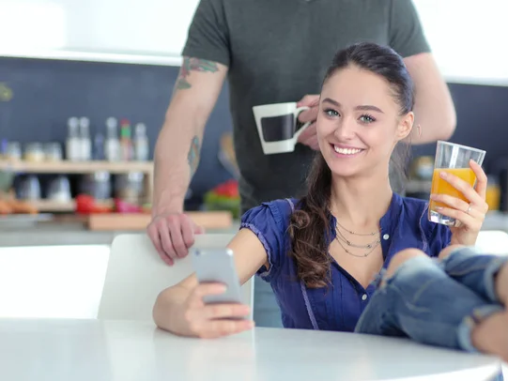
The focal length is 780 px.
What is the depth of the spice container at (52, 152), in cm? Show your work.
Opposite edges: (52, 141), (52, 161)
Physical size ≈ 11.2 cm
Size in pixels = 161 - 141 = 20 px
Depth = focal length · physical size / size in pixels = 780 · 11.2 / 20 = 436.8 cm
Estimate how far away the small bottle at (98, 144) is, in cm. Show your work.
Opposite edges: (98, 132), (98, 160)
Physical size ≈ 16.4 cm
Size in pixels = 160 - 132 = 28 px
Depth = focal length · physical size / size in pixels = 780 · 16.4 / 28 = 456.9 cm
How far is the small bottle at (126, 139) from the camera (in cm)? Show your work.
Opposite edges: (125, 118), (127, 160)
Physical size ≈ 24.7 cm
Size in pixels = √((127 - 125)² + (160 - 118)²) = 42 px
Depth = focal length · physical size / size in pixels = 780 · 24.7 / 42 = 458.7 cm
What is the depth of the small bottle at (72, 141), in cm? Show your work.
Opposite edges: (73, 116), (73, 161)
Physical size ≈ 25.4 cm
Size in pixels = 161 - 116 = 45 px
Depth = focal length · physical size / size in pixels = 780 · 25.4 / 45 = 440.3 cm
